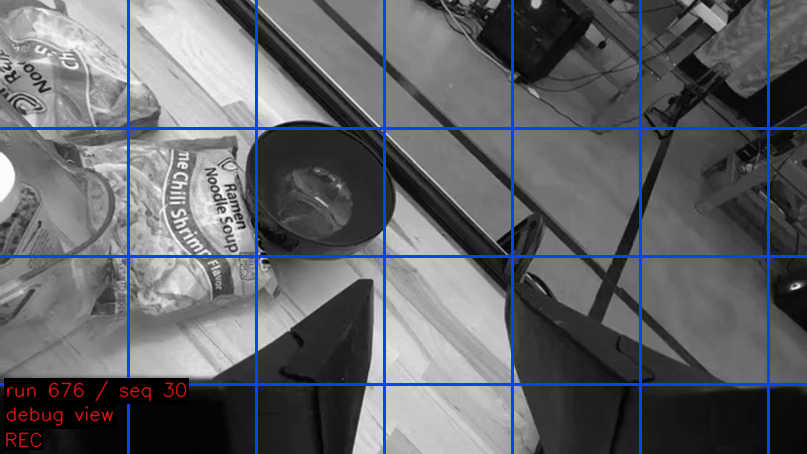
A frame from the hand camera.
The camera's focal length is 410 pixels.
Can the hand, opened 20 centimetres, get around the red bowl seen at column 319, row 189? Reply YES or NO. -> YES
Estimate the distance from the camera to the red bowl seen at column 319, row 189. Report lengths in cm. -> about 33.7 centimetres
